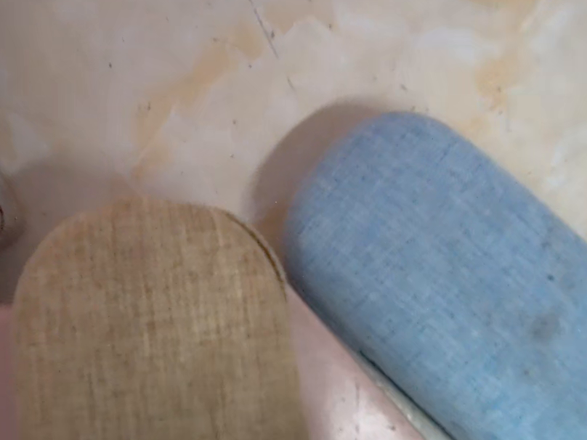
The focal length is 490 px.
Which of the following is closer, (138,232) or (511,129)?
(138,232)

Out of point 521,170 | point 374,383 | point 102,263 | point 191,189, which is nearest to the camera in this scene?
point 102,263

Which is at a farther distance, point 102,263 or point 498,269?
point 498,269

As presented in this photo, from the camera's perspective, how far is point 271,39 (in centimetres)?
17.0

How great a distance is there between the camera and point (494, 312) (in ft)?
0.459

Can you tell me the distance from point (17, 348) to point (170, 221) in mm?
37

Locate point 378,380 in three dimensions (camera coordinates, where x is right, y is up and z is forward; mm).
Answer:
(24, -45, 148)

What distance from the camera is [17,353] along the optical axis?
0.082 meters

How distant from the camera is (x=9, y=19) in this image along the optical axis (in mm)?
152

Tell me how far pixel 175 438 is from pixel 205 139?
0.100 meters

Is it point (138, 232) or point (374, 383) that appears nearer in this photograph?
point (138, 232)

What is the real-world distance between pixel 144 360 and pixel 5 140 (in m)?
0.103

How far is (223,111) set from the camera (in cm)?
16.4

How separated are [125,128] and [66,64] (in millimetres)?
27

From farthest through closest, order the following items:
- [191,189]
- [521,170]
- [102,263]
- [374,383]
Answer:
[521,170]
[191,189]
[374,383]
[102,263]

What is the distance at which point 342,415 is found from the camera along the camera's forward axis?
135 millimetres

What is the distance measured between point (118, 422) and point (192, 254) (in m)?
0.033

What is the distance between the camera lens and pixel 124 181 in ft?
0.509

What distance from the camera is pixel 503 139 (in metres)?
0.183

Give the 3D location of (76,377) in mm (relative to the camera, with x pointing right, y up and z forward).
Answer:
(-41, -27, 83)

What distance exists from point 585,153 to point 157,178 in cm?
14.2

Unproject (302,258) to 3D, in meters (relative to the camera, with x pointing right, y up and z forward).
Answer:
(0.001, -0.011, 0.140)

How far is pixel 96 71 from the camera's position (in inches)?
6.16
